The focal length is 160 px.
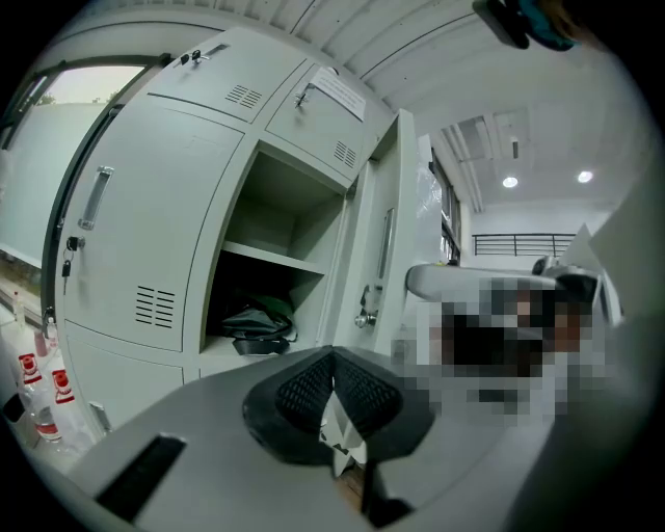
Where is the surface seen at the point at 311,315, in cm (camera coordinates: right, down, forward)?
(-5.9, 13.5, 43.5)

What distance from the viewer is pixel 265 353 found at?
26.2cm

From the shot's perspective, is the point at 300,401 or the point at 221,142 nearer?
the point at 300,401

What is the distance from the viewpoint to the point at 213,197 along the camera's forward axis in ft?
0.705

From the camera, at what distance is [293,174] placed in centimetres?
36.9

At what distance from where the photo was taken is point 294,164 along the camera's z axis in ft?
1.032

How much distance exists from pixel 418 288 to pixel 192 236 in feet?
1.006

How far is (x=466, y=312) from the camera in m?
0.076

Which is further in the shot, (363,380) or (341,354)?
(341,354)

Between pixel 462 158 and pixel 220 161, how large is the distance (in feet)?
17.563

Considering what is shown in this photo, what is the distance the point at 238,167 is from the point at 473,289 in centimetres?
35.8

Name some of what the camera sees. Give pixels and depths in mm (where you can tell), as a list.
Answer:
- swung-out door [382, 249]
- dark bag [255, 321]: 339 mm

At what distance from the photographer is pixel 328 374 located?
0.099 metres

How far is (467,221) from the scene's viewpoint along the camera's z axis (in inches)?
158.23

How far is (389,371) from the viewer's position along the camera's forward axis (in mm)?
72

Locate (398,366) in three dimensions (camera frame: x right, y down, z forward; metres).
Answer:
(0.038, 0.056, 0.077)

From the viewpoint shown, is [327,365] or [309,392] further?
[327,365]

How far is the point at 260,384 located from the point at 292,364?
0.024 meters
